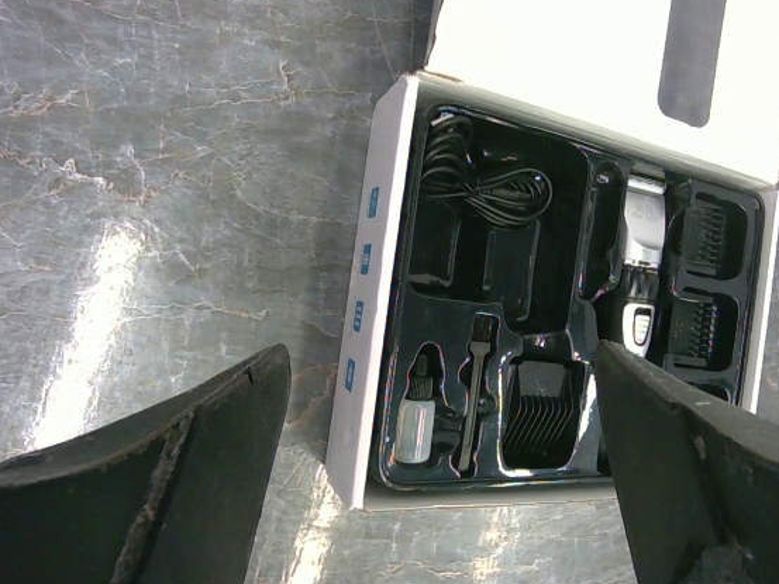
If a line-scan sensor read this frame column by column starting from the left edge, which would it capture first, the small bottle at (416, 410) or the black-and-silver handheld electric clipper? Format: JSON -> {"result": "the small bottle"}
To slide the small bottle at (416, 410) away from the black-and-silver handheld electric clipper, which way do I push it, left or right, from the camera's view? Format: JSON -> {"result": "left"}
